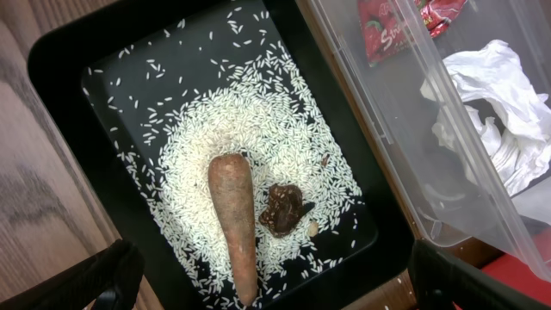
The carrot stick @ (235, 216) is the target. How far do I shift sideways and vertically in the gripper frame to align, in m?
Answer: Left: 0.030 meters; down: 0.061 meters
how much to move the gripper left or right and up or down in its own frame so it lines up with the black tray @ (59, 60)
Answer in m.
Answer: Left: 0.156 meters; up: 0.046 meters
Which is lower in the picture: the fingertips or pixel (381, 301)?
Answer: Pixel (381, 301)
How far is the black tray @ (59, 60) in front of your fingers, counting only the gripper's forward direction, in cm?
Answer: 13.8 centimeters
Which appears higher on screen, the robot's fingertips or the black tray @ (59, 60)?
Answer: The black tray @ (59, 60)
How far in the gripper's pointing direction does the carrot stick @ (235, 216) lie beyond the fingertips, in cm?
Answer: 9.8 centimeters
